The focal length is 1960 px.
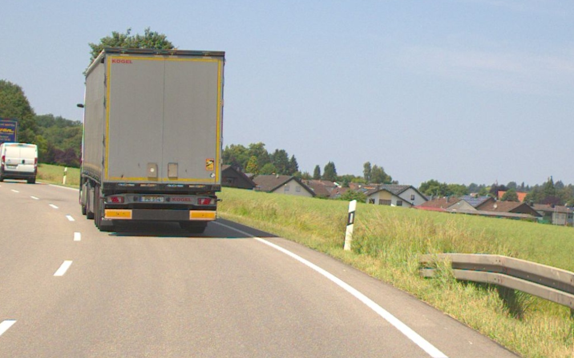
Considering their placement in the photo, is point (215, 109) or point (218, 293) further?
point (215, 109)

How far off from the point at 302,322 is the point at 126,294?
4.27 metres

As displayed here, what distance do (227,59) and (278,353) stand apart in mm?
24586

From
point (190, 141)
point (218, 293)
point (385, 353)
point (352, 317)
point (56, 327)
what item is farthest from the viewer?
point (190, 141)

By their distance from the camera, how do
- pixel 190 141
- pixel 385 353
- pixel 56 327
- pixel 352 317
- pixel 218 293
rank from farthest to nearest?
pixel 190 141 > pixel 218 293 > pixel 352 317 > pixel 56 327 > pixel 385 353

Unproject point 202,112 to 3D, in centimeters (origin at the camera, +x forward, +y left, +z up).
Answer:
(4071, 176, 138)

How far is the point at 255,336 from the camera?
1811 cm

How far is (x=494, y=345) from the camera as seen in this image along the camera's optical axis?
17.3 metres

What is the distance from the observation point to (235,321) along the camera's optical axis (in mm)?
19408

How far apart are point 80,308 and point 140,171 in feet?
64.5

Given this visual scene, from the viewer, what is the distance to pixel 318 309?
21.3 metres

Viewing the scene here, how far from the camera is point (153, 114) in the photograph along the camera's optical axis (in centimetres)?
4059

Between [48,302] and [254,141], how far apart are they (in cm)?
1902

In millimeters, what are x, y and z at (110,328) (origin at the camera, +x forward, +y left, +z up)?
(18529, 1674, -1402)

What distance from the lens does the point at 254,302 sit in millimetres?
22376

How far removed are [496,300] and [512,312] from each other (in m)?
1.17

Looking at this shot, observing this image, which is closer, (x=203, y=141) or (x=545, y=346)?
(x=545, y=346)

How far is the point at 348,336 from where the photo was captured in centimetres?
1810

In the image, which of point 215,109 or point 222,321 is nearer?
point 222,321

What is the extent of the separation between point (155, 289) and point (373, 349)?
7.98 m

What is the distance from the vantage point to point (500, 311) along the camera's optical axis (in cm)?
2023

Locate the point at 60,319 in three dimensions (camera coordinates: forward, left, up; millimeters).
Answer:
(19304, 2230, -1380)

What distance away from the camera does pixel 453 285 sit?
24.1 m
